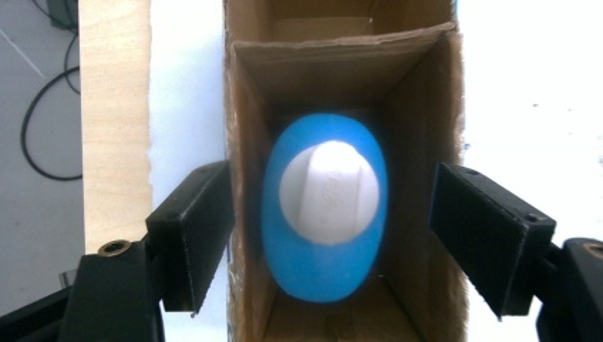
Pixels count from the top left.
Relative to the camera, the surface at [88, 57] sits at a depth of 32.6 centimetres.
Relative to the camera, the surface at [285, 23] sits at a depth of 29.3 centimetres.
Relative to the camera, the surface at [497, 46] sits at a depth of 29.2 centimetres.
